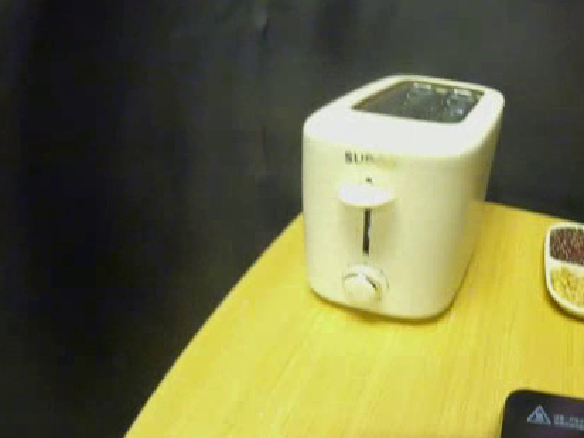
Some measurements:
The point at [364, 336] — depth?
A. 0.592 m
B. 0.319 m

B

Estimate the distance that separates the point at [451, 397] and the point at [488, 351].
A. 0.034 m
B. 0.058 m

B

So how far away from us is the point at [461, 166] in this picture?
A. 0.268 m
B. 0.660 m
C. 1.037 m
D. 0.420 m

A

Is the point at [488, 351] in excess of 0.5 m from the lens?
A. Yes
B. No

B

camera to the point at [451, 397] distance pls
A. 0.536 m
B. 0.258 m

B

